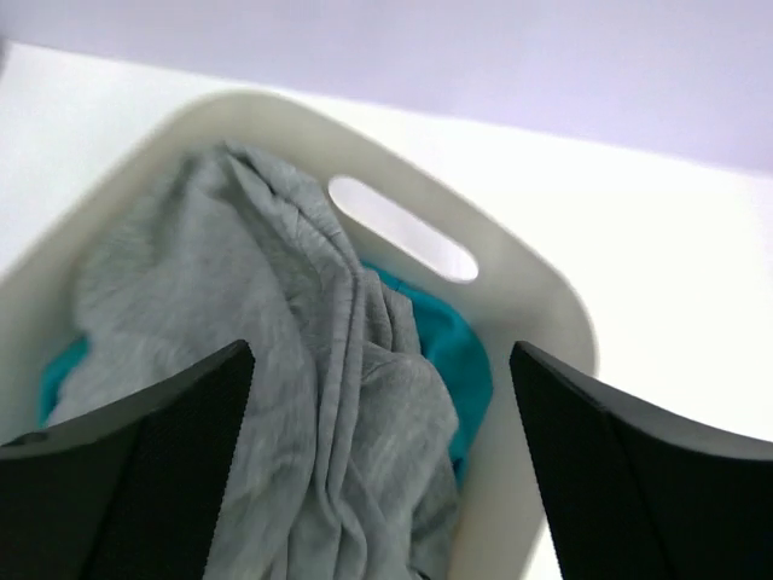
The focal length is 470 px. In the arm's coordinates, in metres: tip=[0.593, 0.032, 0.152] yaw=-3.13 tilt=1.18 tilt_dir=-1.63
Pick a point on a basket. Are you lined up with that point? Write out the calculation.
Basket: pixel (538, 308)
Going straight down, the gripper lands at: (366, 371)
Offset right in the image ≈ 0.079 m
Offset up in the image ≈ 0.033 m
Image right, in the arm's axes = (cos(yaw), sin(yaw)) = (cos(-3.13), sin(-3.13)) = (-1.000, -0.012)
Image up, in the arm's axes = (-sin(yaw), cos(yaw)) = (0.012, -1.000)
Move = offset right * image right + offset up * image up = 0.079 * (-1.000, -0.012) + 0.033 * (0.012, -1.000) = (-0.079, -0.034) m
Goal = tip + move = (0.593, 0.032) + (-0.079, -0.034) = (0.514, -0.002) m
Length of the move = sqrt((-0.079)^2 + (-0.034)^2) = 0.086 m
Lined up (within 0.02 m)? 0.086 >= 0.02, so no
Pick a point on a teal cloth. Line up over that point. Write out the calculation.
Teal cloth: pixel (458, 351)
Going straight down, the gripper lands at: (366, 371)
Offset right in the image ≈ 0.061 m
Offset up in the image ≈ 0.024 m
Image right, in the arm's axes = (cos(yaw), sin(yaw)) = (cos(-3.13), sin(-3.13)) = (-1.000, -0.012)
Image up, in the arm's axes = (-sin(yaw), cos(yaw)) = (0.012, -1.000)
Move = offset right * image right + offset up * image up = 0.061 * (-1.000, -0.012) + 0.024 * (0.012, -1.000) = (-0.061, -0.025) m
Goal = tip + move = (0.593, 0.032) + (-0.061, -0.025) = (0.532, 0.007) m
Length of the move = sqrt((-0.061)^2 + (-0.025)^2) = 0.066 m
Already lined up (within 0.02 m)? 0.066 >= 0.02, so no
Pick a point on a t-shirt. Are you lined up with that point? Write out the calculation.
T-shirt: pixel (267, 400)
Going straight down, the gripper lands at: (366, 371)
Offset right in the image ≈ -0.035 m
Offset up in the image ≈ -0.014 m
Image right, in the arm's axes = (cos(yaw), sin(yaw)) = (cos(-3.13), sin(-3.13)) = (-1.000, -0.012)
Image up, in the arm's axes = (-sin(yaw), cos(yaw)) = (0.012, -1.000)
Move = offset right * image right + offset up * image up = -0.035 * (-1.000, -0.012) + (-0.014) * (0.012, -1.000) = (0.035, 0.014) m
Goal = tip + move = (0.593, 0.032) + (0.035, 0.014) = (0.628, 0.046) m
Length of the move = sqrt(0.035^2 + 0.014^2) = 0.038 m
Lined up (within 0.02 m)? 0.038 >= 0.02, so no
